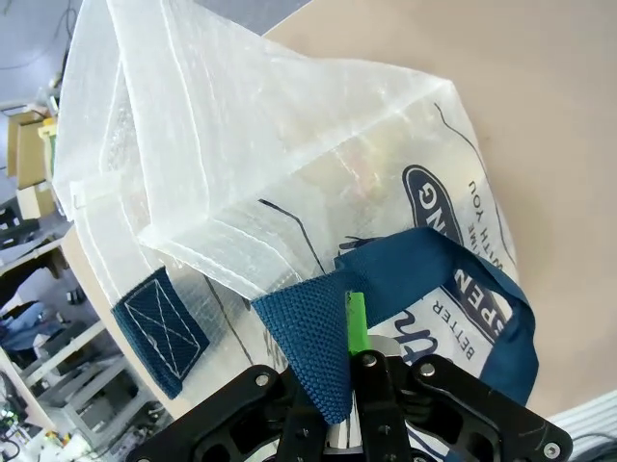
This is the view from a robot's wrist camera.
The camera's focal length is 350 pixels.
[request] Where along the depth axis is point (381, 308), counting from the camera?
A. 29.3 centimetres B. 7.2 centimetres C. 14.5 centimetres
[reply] C. 14.5 centimetres
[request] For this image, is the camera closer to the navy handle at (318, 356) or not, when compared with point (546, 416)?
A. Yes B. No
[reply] A. Yes
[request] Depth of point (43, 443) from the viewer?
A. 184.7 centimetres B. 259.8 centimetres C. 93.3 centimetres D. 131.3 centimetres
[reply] D. 131.3 centimetres
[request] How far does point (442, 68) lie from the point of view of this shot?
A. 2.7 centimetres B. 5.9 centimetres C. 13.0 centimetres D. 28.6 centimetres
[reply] D. 28.6 centimetres
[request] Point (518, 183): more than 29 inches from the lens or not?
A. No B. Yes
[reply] A. No
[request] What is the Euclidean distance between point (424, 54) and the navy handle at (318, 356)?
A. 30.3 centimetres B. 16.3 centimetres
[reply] A. 30.3 centimetres
